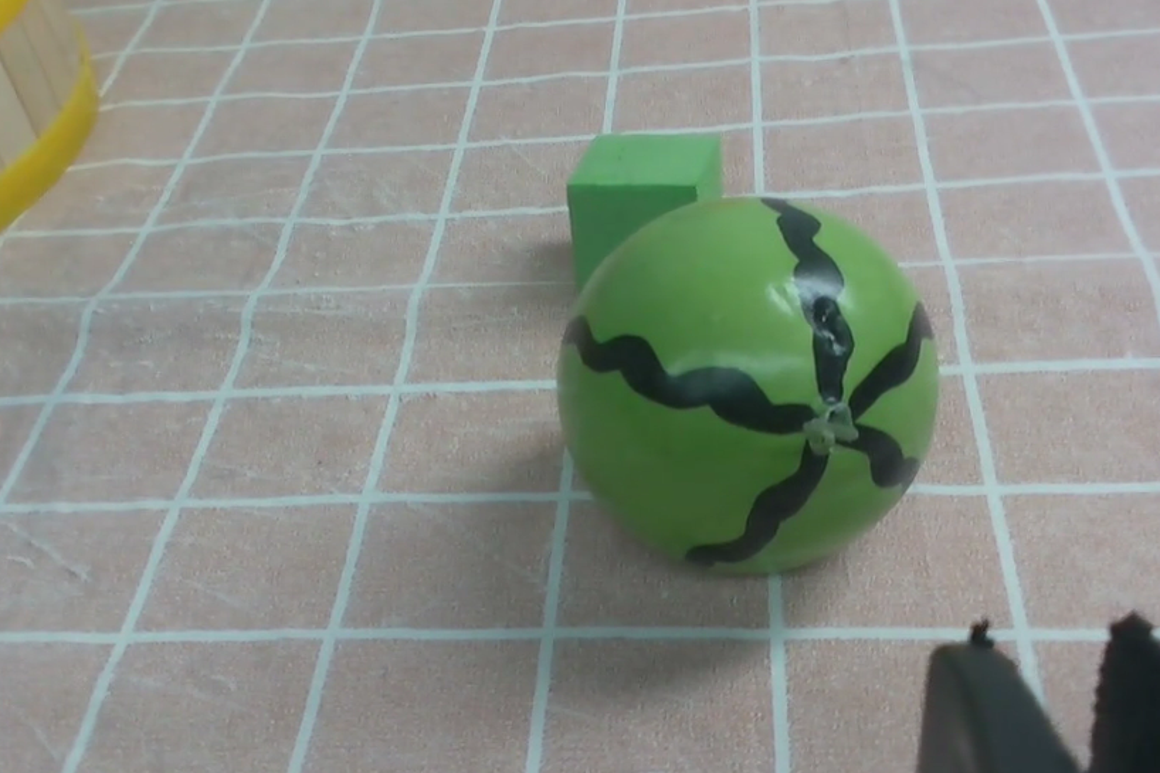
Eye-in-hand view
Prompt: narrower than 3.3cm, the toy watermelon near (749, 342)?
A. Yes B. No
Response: B. No

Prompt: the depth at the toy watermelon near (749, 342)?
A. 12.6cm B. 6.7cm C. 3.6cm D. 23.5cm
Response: D. 23.5cm

